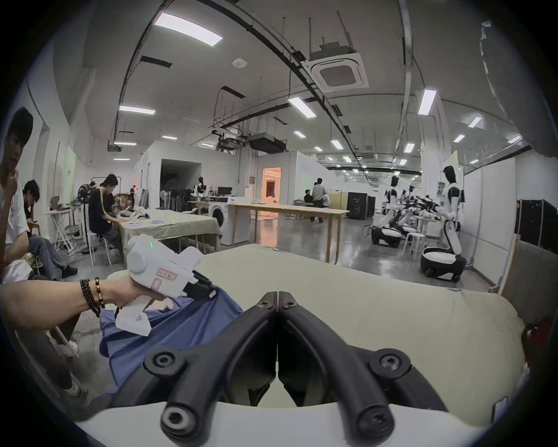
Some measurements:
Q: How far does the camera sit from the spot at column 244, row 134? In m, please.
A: 7.091
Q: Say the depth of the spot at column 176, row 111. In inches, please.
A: 229.7
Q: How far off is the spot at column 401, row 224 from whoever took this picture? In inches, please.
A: 147.8
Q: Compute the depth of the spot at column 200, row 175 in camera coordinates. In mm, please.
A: 6537
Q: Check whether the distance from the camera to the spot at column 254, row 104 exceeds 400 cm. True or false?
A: True.
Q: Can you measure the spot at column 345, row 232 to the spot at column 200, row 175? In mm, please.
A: 6246
